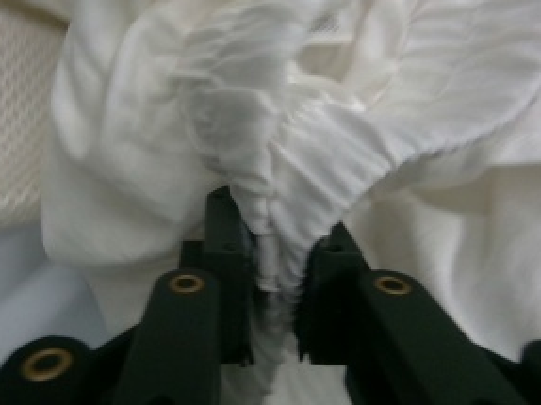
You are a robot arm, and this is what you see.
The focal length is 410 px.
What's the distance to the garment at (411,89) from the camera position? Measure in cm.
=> Looks like 15.0 cm.
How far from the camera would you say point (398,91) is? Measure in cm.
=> I'd estimate 14.9 cm.
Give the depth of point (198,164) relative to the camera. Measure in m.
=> That's 0.101 m.
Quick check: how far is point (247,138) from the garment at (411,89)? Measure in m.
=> 0.084 m
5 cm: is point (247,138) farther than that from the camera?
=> Yes.
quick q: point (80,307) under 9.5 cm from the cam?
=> No.
